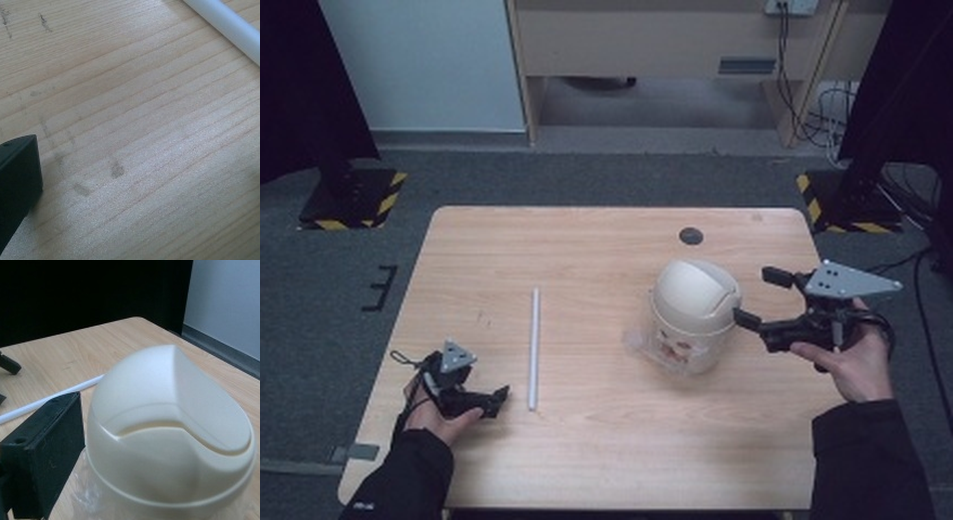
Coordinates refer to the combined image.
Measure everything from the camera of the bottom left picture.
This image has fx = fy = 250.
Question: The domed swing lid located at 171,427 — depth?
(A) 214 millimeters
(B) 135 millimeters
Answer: (B)

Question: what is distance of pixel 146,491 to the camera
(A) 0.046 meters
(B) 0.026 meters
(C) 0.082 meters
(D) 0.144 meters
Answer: (D)

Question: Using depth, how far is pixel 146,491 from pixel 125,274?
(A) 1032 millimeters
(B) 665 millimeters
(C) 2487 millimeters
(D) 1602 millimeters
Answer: (D)

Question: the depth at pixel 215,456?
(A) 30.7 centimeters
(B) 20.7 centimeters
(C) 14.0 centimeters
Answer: (C)

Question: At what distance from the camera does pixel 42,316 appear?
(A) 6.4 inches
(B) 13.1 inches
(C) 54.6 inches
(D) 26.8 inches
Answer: (C)

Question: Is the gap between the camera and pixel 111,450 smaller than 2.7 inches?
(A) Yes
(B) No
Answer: (B)

